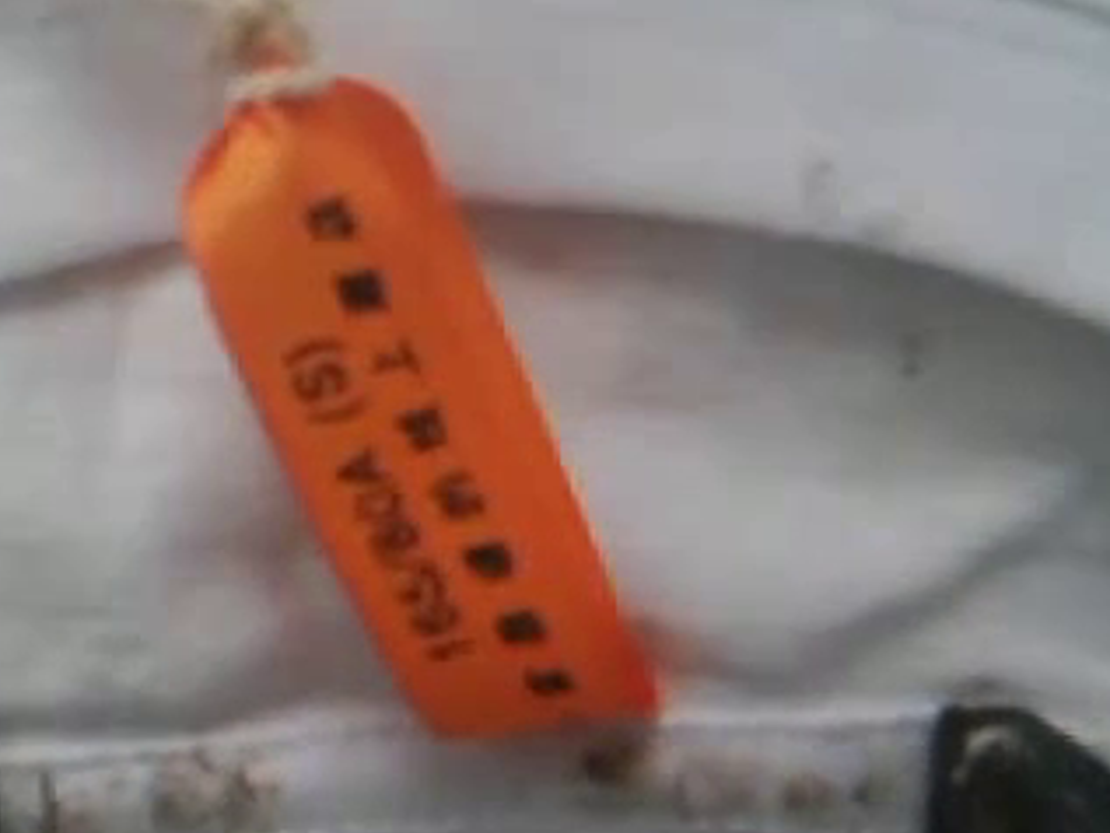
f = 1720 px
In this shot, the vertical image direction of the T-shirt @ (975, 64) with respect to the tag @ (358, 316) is up.
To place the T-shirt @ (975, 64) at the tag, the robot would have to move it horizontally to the left in the image.
